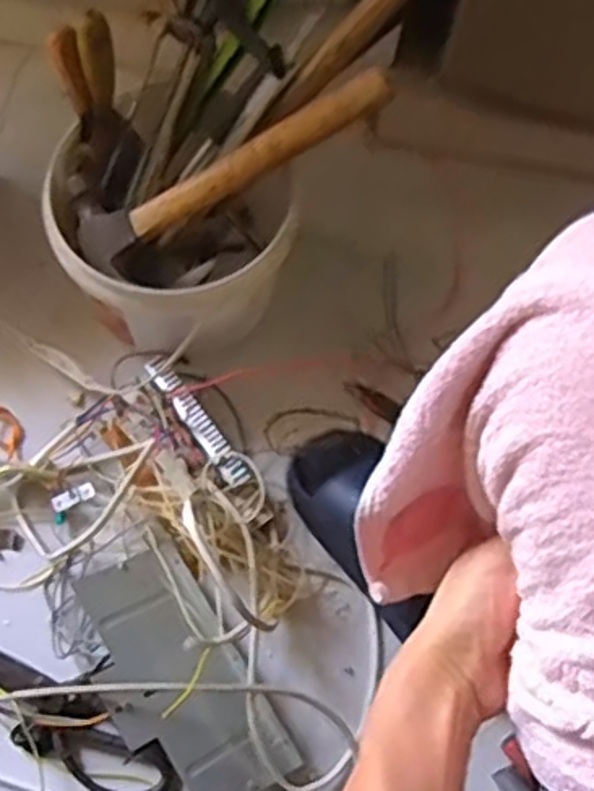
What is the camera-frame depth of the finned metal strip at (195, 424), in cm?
87.5
